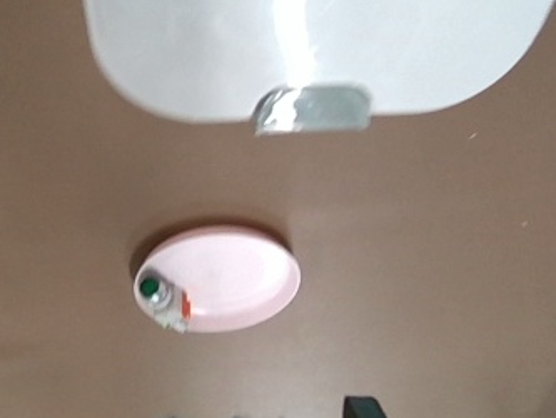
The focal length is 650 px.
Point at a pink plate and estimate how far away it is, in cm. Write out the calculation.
Pixel: (237, 278)
Edges: (136, 279), (299, 279)
Apparent size = 299 - 136 = 163 px
Actual size ≈ 18.0 cm
Depth = focal length · actual size / apparent size = 650 · 18.0 / 163 = 71.8 cm
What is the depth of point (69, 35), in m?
0.493
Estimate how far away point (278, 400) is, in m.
0.963
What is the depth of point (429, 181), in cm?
63.6
